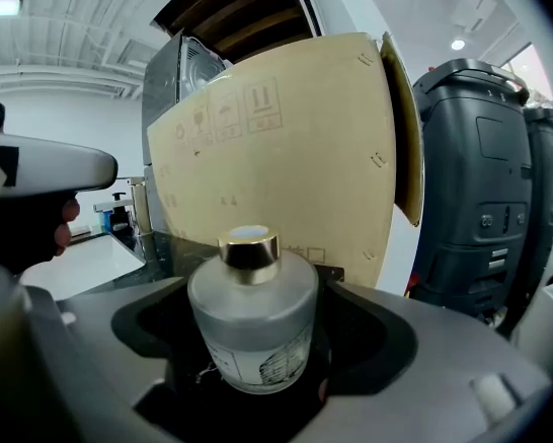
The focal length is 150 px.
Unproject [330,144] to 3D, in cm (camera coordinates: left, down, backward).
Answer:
(-6.8, -9.2, -17.0)

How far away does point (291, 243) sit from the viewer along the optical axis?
9.51 inches

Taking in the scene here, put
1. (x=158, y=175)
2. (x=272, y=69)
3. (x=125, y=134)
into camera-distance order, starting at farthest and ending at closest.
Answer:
(x=125, y=134)
(x=158, y=175)
(x=272, y=69)

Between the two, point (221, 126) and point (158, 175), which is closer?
point (221, 126)

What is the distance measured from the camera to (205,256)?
24.6 centimetres

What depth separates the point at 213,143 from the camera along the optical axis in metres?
0.219

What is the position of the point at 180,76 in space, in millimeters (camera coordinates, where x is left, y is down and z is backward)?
(486, -759, -509)

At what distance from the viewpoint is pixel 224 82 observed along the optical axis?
0.172m

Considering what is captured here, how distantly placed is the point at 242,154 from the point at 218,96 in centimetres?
10.5

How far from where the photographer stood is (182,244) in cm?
30.3

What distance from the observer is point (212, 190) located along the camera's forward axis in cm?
25.5

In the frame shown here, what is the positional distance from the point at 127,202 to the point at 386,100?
0.550 meters

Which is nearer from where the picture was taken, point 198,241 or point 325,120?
point 325,120

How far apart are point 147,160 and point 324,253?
1.123 meters

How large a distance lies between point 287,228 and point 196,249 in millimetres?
183

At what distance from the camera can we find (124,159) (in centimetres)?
147.8

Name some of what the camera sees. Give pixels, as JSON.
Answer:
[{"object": "gold-capped frosted glass bottle", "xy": [253, 308]}]

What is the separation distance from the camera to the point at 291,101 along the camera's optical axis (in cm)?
16.2
